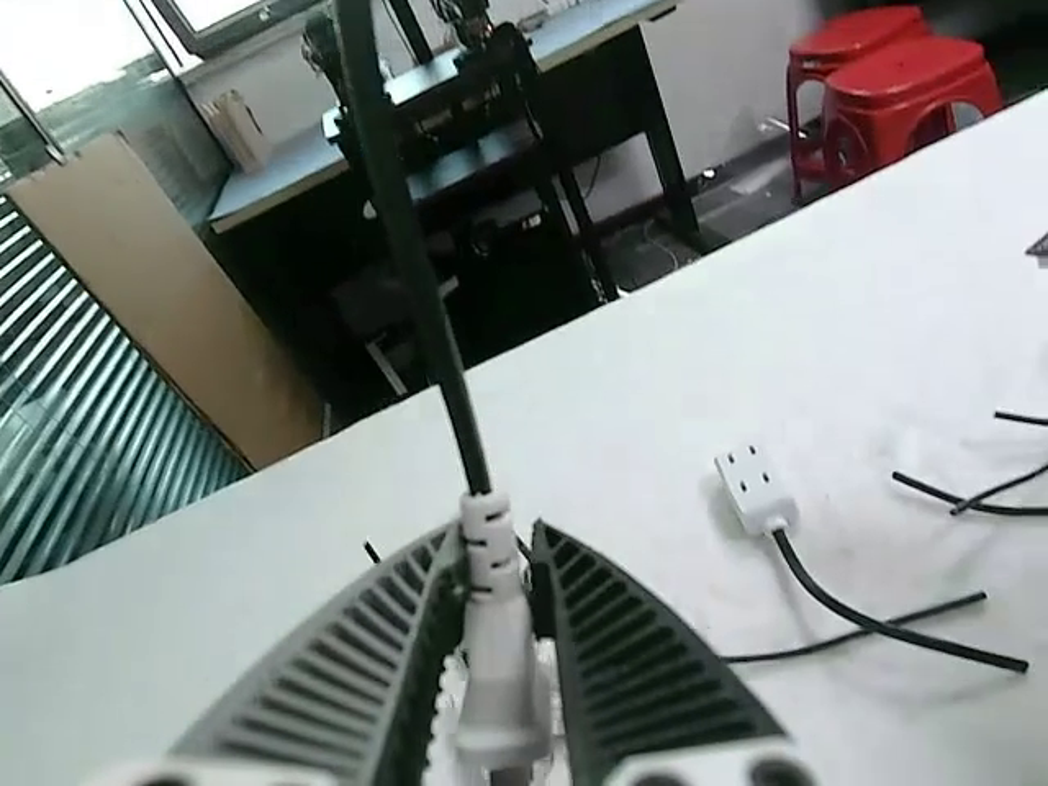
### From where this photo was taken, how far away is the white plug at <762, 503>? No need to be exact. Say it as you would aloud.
three hundred fifty-nine millimetres

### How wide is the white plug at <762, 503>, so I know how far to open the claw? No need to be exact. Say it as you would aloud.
twenty-six millimetres

